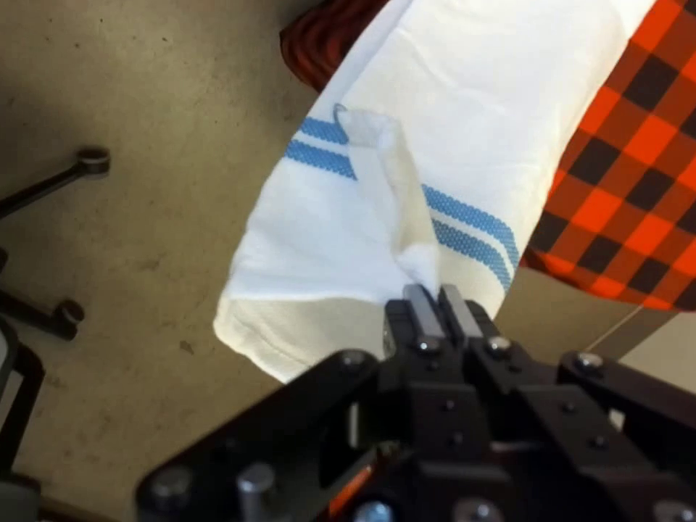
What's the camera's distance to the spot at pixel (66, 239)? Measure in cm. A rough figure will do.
119 centimetres.

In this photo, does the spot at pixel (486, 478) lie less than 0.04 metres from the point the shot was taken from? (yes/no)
No.

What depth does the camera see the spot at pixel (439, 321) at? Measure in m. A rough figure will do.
0.15 metres.

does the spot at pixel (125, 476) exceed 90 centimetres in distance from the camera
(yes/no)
Yes.

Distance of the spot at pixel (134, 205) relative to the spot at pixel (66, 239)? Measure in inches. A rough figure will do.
7 inches.

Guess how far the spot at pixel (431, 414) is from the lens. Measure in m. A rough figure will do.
0.10 metres.

